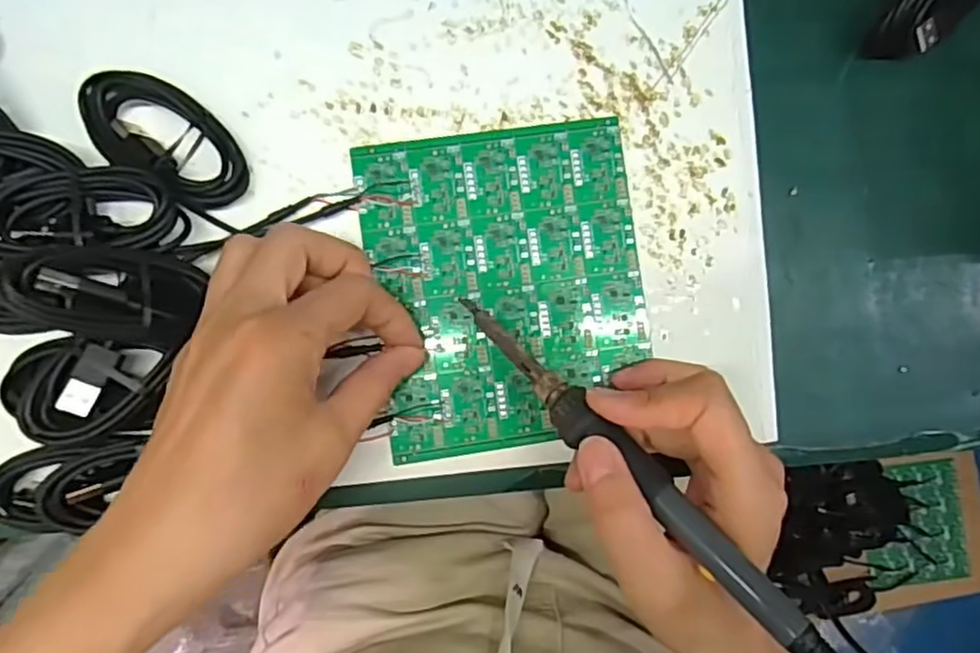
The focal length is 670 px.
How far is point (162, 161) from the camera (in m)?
0.280
